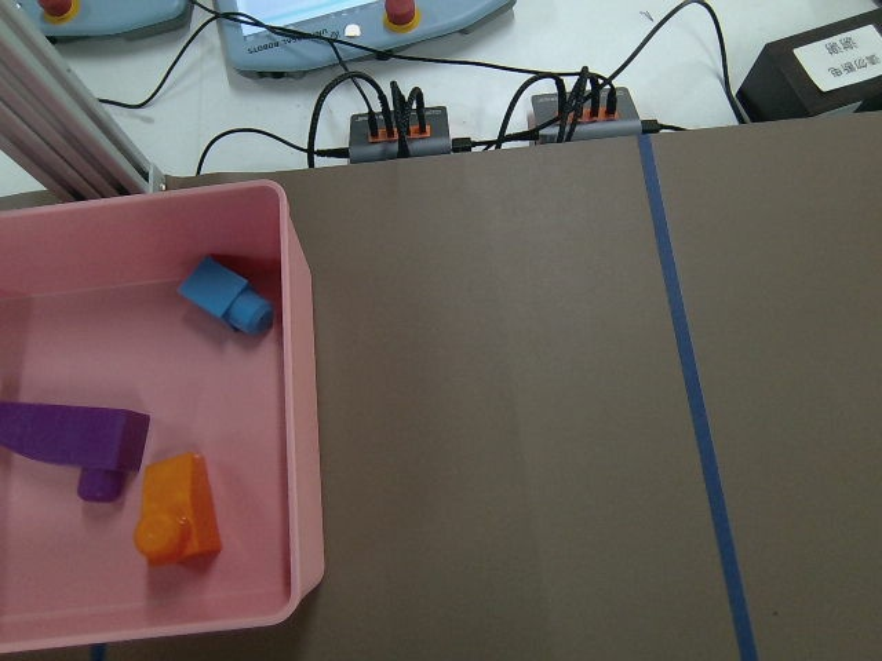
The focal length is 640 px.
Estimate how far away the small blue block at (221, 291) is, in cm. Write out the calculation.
Real size ≈ 6.3 cm
Opposite edges: (192, 273), (271, 324)
Apparent size = √((271 - 192)² + (324 - 273)²) = 94 px
Depth = focal length × real size / apparent size = 640 × 6.3 / 94 = 42.9 cm
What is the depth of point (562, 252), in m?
0.47
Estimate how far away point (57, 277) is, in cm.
44.7
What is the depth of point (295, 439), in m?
0.33
